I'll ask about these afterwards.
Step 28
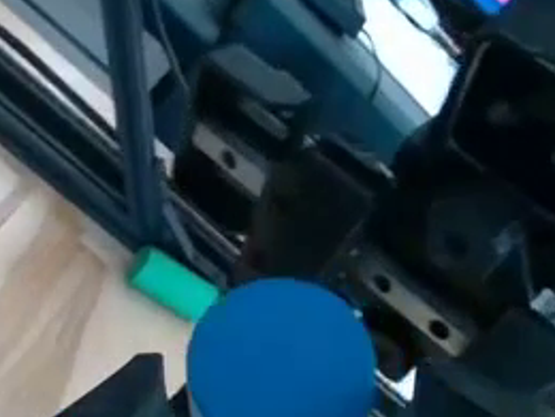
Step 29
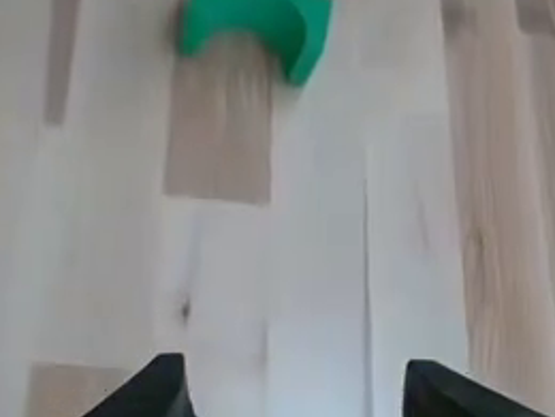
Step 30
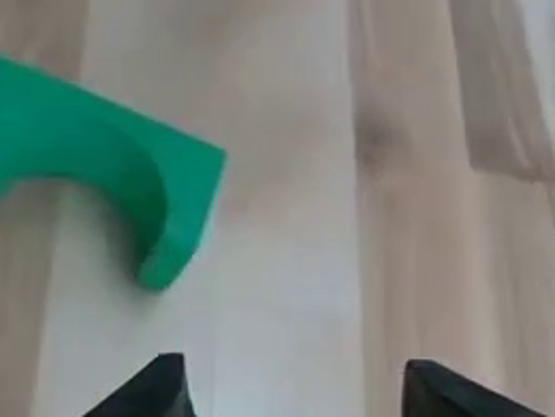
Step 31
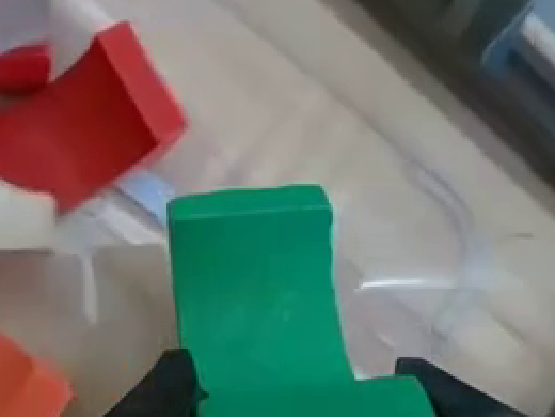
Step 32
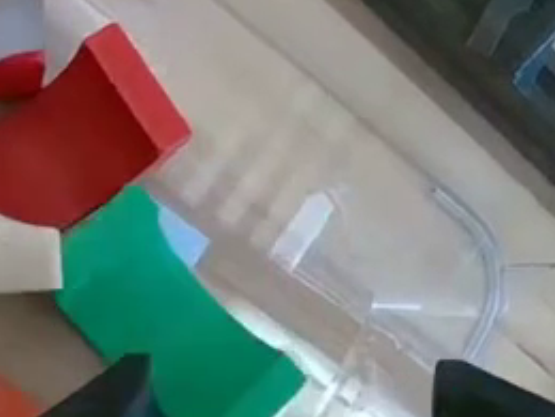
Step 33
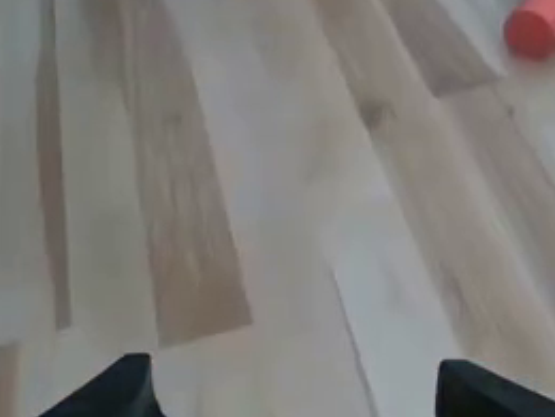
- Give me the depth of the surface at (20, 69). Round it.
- 0.48 meters
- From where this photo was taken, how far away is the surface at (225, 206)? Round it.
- 0.38 meters
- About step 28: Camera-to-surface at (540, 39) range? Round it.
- 0.16 meters
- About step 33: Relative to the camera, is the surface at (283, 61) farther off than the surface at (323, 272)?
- Yes
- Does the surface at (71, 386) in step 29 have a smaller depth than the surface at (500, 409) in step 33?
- No
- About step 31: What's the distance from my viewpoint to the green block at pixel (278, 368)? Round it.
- 0.10 meters
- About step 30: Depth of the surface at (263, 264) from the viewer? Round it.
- 0.19 meters
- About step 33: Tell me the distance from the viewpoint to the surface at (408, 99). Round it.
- 0.41 meters
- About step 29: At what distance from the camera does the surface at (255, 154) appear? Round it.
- 0.31 meters
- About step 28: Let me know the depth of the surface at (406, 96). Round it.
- 0.86 meters
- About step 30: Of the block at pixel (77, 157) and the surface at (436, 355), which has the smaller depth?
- The block at pixel (77, 157)
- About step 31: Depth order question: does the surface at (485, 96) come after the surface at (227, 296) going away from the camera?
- Yes
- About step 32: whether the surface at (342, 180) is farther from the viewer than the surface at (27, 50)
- Yes
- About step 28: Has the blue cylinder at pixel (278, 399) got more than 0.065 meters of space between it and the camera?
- Yes
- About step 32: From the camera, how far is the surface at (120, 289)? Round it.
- 0.14 meters
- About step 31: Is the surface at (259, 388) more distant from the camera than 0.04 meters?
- Yes
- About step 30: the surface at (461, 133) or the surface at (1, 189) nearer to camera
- The surface at (1, 189)
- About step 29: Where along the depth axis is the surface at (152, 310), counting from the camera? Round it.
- 0.27 meters
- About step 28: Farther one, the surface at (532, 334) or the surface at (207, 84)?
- The surface at (207, 84)
